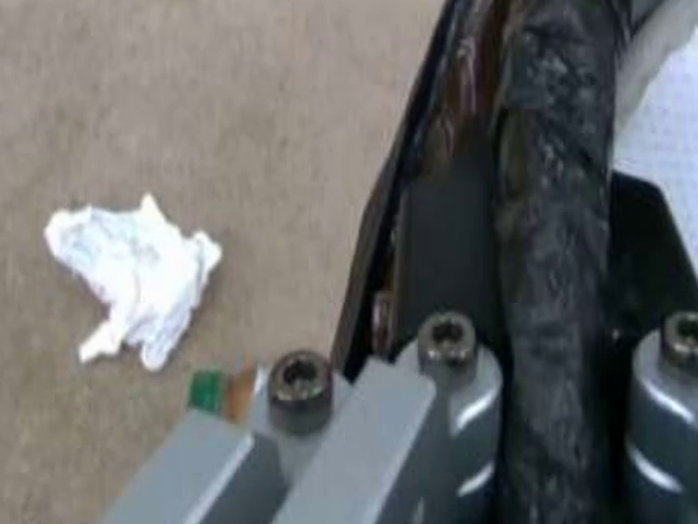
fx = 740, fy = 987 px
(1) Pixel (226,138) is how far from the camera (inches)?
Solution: 25 inches
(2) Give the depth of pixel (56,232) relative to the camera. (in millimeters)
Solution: 538 millimeters
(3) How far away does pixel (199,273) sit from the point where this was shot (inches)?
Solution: 22 inches
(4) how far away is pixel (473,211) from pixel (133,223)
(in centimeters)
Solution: 50 centimeters
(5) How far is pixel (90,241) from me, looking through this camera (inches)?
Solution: 22 inches
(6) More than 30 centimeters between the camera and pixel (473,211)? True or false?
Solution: false
